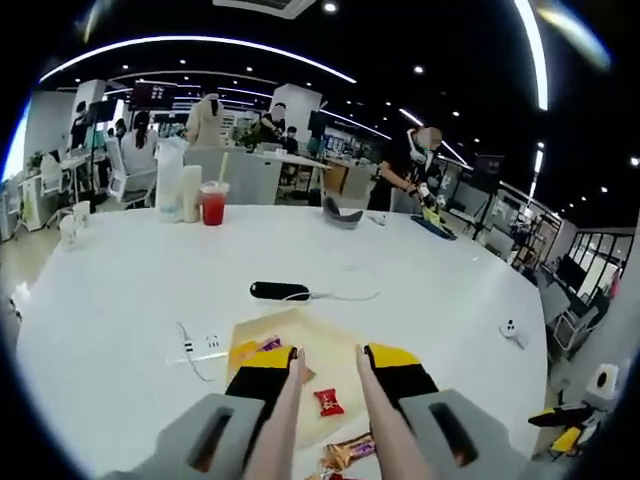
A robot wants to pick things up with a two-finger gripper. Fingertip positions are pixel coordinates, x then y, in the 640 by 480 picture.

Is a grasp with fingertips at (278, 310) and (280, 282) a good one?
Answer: Yes

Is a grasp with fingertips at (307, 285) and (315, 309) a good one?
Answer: No

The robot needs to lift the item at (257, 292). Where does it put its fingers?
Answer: [[275, 281], [276, 311]]

